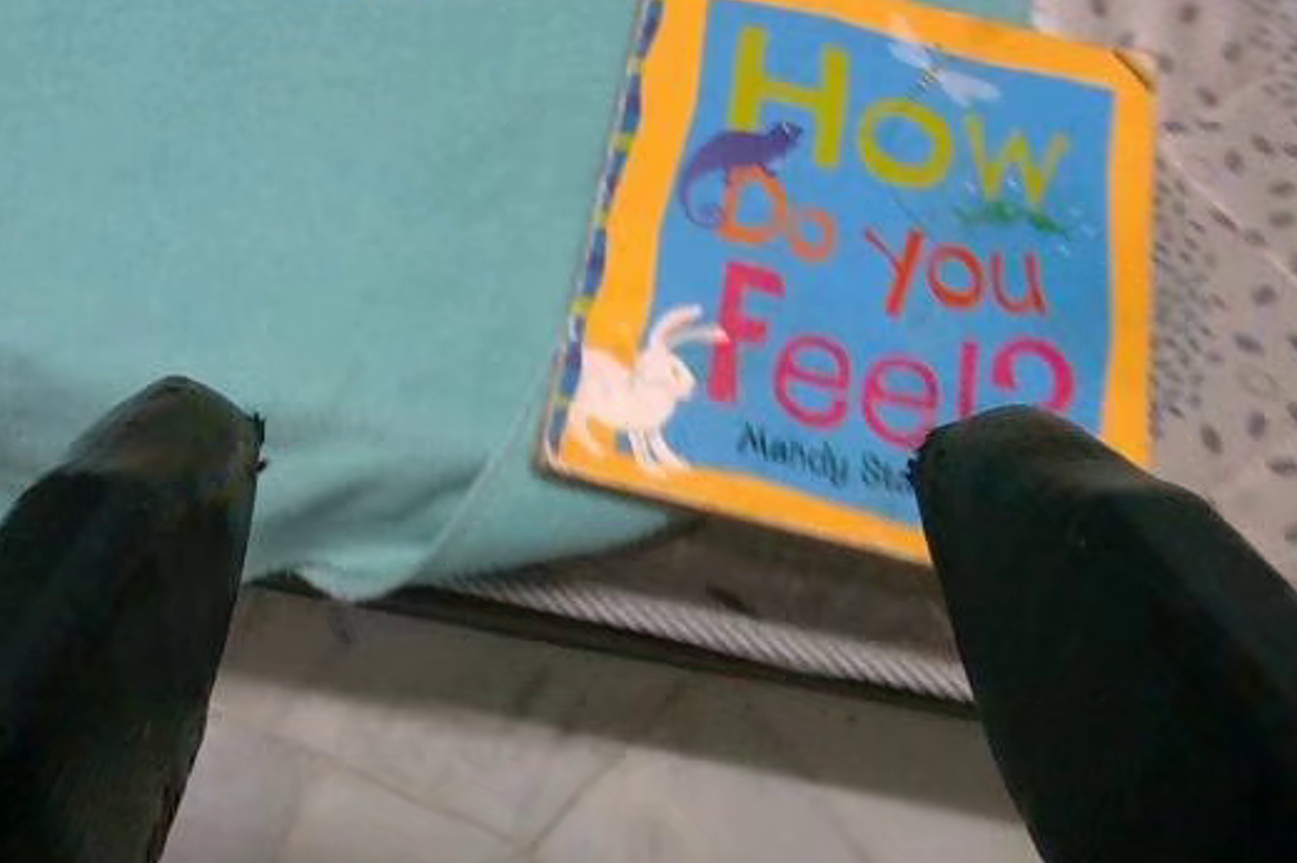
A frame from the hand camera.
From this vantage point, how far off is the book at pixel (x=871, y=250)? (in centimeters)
26.4 centimeters
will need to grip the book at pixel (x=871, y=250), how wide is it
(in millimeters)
144 millimeters
